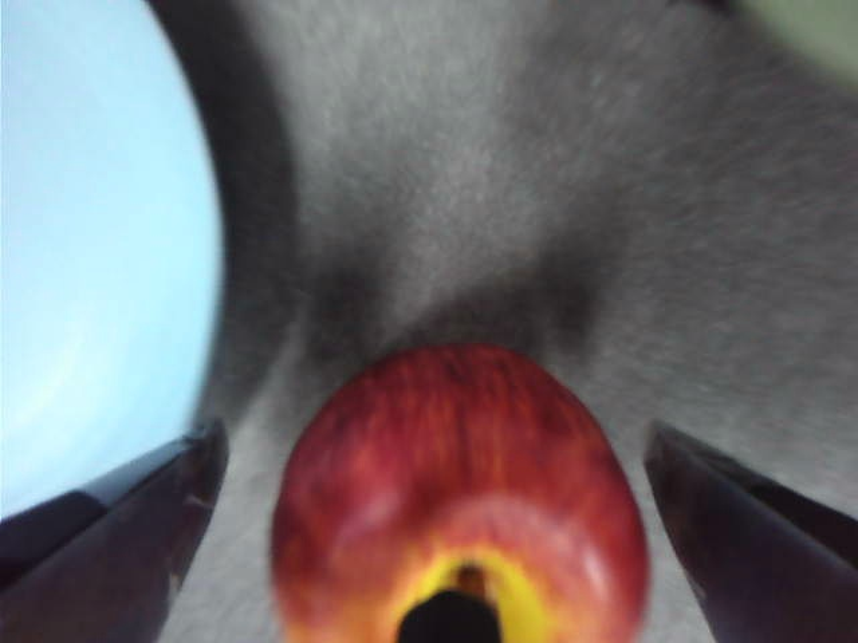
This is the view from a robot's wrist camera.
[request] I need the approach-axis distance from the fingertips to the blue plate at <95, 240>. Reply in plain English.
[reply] The blue plate at <95, 240> lies ahead of the gripper tips, along the gripper axis, by 2.9 cm.
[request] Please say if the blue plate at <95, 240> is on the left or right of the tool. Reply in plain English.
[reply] Compared with the jaws, the blue plate at <95, 240> is off to the left.
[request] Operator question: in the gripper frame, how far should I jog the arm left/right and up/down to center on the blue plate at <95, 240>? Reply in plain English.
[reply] In gripper coordinates, pointing the fingers straight at the blue plate at <95, 240> calls for a shift of 8.3 cm to the left and 3.7 cm up.
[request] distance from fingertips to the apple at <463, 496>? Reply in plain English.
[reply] The apple at <463, 496> sits 4.2 cm from the gripper's fingertips.
